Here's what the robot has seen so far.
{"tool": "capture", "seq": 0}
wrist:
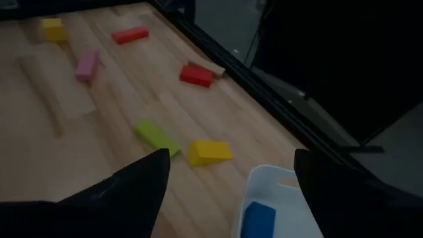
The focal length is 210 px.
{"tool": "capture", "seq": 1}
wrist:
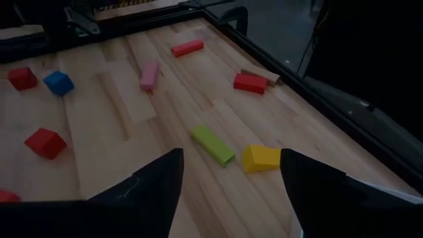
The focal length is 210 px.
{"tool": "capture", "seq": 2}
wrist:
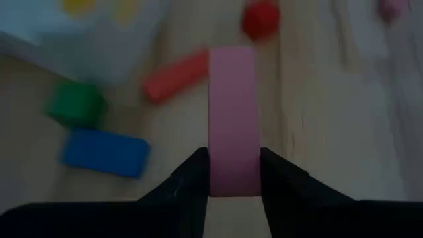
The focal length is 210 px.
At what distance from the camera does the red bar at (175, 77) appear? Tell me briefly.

Roughly 20.0 centimetres.

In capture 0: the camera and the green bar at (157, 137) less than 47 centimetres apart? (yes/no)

Yes

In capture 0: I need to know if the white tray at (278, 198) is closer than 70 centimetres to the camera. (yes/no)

Yes

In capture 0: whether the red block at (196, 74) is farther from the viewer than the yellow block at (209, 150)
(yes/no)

Yes

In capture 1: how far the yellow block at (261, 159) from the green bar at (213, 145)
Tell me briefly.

6.9 centimetres or so.

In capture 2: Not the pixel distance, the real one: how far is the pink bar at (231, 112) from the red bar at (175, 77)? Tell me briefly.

Roughly 11.5 centimetres in a straight line.

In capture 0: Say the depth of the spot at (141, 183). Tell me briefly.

The camera is 7.4 centimetres from the spot at (141, 183).

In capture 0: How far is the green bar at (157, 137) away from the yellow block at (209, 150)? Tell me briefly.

It's about 7.8 centimetres.

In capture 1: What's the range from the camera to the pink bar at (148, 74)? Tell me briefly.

42.1 centimetres from the camera.

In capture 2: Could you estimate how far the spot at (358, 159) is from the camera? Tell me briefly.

I'd say 19.8 centimetres.

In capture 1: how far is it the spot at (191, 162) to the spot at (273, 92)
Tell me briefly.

21.4 centimetres

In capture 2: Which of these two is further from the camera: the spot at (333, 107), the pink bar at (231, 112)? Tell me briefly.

That would be the spot at (333, 107).

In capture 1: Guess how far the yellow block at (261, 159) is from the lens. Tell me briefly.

That's 29.2 centimetres.

